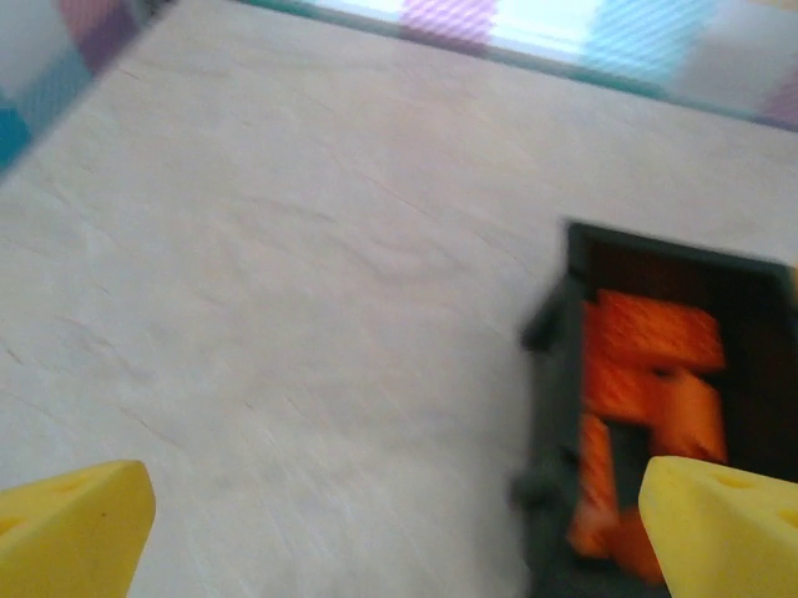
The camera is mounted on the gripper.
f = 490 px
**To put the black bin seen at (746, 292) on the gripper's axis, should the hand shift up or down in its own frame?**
down

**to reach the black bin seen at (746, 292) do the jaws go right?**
yes

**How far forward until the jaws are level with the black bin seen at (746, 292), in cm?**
~16.6 cm

